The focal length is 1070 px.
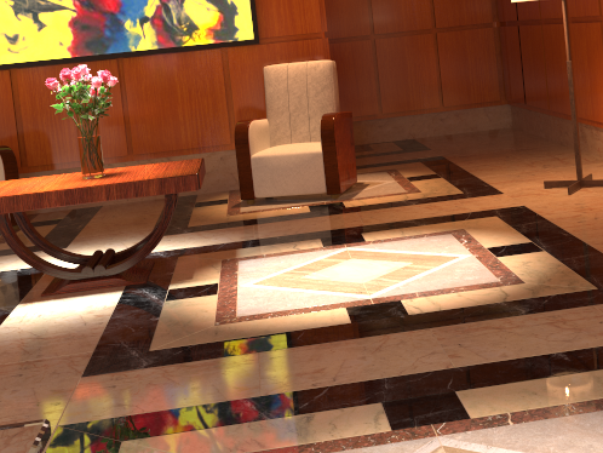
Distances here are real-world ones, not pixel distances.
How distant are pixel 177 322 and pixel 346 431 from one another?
5.40 feet

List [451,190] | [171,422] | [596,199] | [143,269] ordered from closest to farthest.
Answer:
1. [171,422]
2. [143,269]
3. [596,199]
4. [451,190]

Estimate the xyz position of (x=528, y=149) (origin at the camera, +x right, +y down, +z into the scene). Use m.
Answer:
(1.93, -0.64, 9.01)

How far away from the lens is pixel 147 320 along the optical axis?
487 cm

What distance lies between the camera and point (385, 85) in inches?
420

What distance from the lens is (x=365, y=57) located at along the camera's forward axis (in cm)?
1060

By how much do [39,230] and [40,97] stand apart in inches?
48.0

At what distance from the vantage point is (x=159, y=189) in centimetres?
544

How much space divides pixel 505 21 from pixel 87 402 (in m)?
7.48

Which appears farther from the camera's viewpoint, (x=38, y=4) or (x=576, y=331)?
(x=38, y=4)

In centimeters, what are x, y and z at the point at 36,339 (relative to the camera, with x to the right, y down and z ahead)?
(-111, 47, 478)

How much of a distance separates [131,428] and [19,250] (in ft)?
7.52

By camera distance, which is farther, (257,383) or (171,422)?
(257,383)

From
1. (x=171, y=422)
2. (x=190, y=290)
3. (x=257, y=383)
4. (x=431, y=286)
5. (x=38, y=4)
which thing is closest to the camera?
(x=171, y=422)

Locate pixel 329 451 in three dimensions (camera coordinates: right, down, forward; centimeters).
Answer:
(9, 63, 315)

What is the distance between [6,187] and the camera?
5797 millimetres

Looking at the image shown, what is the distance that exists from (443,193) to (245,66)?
2.07 m

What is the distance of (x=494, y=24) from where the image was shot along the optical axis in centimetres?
1063

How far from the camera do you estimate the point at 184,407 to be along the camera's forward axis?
145 inches

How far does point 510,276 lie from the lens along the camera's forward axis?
4826mm

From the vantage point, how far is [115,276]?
5641mm

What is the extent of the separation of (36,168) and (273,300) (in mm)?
4097

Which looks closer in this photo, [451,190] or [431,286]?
[431,286]
